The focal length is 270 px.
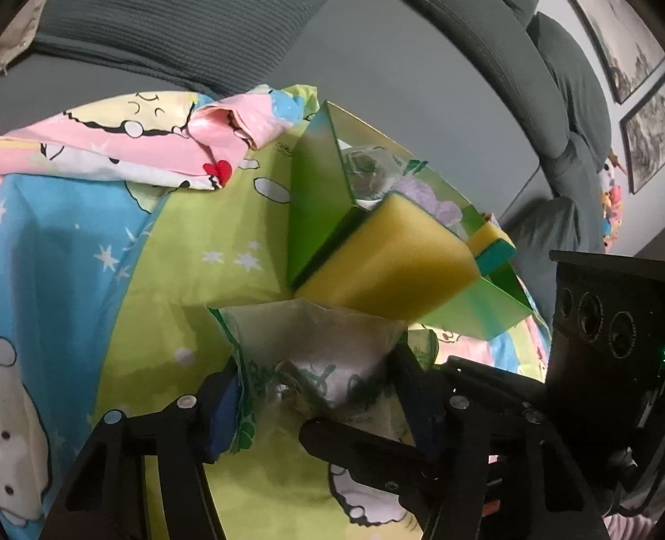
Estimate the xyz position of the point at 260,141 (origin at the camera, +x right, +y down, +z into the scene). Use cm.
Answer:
(-7.1, -12.9, 24.6)

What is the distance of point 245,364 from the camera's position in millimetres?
95

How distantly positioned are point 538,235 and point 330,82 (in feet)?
2.115

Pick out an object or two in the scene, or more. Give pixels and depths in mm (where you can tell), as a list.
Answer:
- cartoon-printed sheet [159, 224]: 144 mm
- clear plastic packet [314, 348]

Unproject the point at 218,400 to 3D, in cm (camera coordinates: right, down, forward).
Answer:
(-3.6, 4.2, 7.5)

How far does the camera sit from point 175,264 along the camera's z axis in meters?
0.136

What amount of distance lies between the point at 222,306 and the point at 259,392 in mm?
59

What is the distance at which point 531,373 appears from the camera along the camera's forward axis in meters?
0.361

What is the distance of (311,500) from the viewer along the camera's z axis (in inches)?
3.74

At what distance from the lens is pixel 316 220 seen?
0.520 feet

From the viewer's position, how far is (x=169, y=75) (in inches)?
8.31

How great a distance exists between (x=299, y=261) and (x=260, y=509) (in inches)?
5.35

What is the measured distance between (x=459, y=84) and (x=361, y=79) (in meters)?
0.218

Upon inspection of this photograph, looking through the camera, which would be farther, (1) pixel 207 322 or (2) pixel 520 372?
(2) pixel 520 372

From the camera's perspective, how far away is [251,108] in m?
0.253

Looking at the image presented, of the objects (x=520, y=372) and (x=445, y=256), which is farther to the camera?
(x=520, y=372)

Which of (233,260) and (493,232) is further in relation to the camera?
(493,232)

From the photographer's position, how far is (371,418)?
10.3cm
